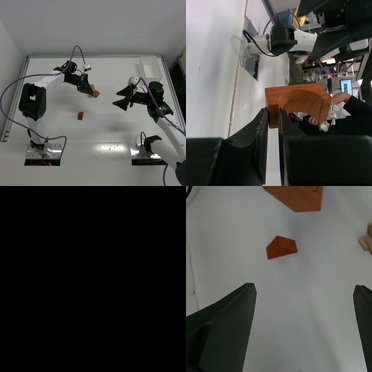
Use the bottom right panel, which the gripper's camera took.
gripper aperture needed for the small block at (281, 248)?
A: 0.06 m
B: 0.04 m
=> B
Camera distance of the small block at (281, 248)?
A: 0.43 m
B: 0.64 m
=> A
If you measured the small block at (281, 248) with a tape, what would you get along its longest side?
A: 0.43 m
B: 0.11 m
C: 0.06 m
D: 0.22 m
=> C
